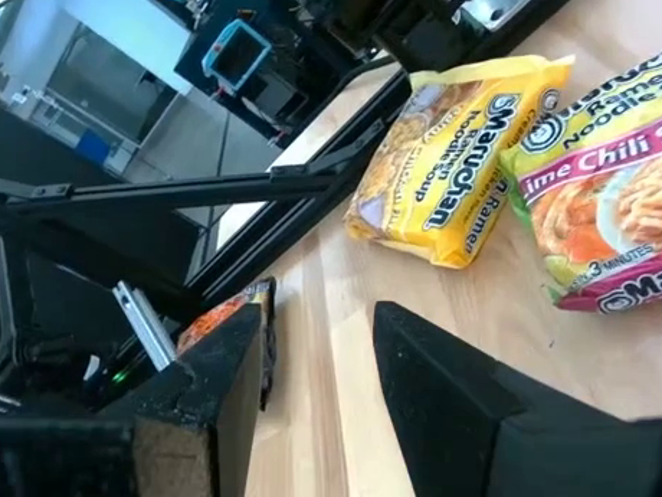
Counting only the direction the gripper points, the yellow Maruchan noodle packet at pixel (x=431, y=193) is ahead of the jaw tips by 17.5 cm.
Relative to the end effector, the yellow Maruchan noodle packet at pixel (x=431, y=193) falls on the right.
